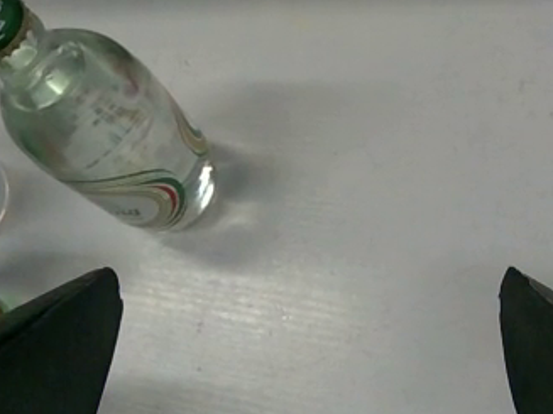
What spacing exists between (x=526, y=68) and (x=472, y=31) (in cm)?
3.9

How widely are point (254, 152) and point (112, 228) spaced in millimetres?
94

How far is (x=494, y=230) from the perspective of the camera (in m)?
0.336

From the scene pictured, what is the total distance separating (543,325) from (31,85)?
0.210 meters

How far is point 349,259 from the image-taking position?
352mm

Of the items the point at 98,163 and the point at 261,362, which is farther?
the point at 261,362

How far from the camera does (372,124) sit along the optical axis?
373 millimetres

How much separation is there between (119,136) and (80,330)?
16.7 cm

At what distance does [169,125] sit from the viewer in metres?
0.311

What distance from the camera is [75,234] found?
39.9 centimetres

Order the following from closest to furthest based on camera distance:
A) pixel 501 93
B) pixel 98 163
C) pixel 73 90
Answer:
1. pixel 73 90
2. pixel 98 163
3. pixel 501 93

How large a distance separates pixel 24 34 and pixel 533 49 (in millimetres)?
265

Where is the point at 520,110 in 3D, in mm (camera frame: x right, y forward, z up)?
(133, 354, 53)

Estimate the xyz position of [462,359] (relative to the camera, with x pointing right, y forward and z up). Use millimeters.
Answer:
(92, 320, -75)

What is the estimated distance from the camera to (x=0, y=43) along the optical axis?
23.6cm

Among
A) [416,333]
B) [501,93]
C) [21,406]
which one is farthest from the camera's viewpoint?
[501,93]

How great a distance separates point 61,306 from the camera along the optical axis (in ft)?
0.404

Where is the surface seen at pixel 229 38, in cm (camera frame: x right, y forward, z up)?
(-2.9, 41.7, 10.5)

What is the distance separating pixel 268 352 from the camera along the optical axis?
0.347 m

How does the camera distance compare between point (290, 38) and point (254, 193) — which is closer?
point (254, 193)

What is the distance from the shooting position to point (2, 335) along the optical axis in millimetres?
105

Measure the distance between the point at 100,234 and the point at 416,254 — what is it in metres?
0.183

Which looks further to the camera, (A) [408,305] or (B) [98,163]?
(A) [408,305]
